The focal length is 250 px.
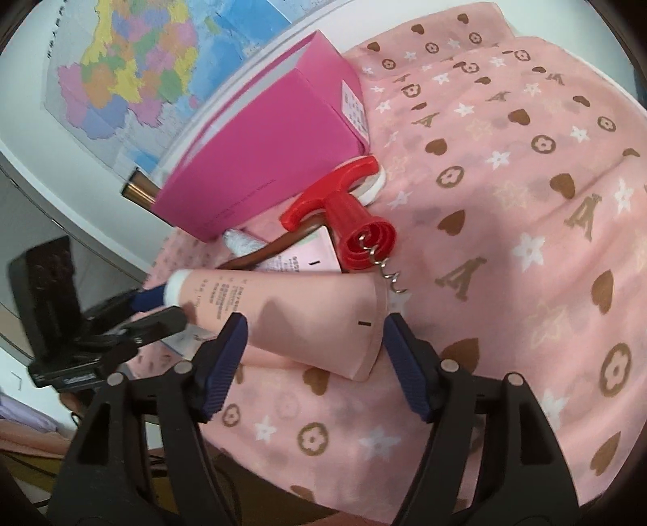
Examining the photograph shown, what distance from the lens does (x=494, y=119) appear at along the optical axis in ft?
0.437

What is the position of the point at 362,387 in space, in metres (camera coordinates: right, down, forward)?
(0.024, 0.067, 0.111)

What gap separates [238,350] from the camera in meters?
0.094

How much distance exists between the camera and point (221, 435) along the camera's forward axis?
0.147 meters

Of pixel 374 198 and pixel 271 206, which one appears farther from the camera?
pixel 271 206

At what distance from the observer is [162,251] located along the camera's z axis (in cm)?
55.7

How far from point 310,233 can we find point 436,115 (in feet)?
0.511

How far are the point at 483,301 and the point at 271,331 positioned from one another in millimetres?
110

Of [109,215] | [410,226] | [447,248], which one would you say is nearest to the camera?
[447,248]

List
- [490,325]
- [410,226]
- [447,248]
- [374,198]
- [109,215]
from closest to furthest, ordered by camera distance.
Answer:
[490,325]
[447,248]
[410,226]
[374,198]
[109,215]

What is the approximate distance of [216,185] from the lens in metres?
0.255

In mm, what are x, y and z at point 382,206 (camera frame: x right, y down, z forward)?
(49, -34, 169)

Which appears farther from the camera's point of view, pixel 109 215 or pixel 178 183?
pixel 109 215

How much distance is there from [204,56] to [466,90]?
44.7cm

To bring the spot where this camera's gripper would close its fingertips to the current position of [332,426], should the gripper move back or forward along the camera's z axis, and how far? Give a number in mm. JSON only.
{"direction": "back", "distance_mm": 22}

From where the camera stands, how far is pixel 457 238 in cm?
11.8

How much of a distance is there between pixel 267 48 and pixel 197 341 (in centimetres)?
45.7

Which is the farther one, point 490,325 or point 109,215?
point 109,215

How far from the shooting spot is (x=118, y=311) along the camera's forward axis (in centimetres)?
17.2

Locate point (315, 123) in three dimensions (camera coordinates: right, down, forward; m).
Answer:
(0.001, -0.106, 0.182)

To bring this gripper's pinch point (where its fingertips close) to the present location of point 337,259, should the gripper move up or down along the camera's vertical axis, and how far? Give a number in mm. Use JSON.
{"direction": "up", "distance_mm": 33}

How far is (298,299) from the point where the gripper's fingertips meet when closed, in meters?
0.016

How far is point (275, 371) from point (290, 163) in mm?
178

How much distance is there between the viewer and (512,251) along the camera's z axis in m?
0.091

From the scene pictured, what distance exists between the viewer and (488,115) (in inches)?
5.45

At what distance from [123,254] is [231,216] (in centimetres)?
143.0

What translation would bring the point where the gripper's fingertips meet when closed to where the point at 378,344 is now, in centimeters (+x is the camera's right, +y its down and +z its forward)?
(3.2, 0.9, -1.3)
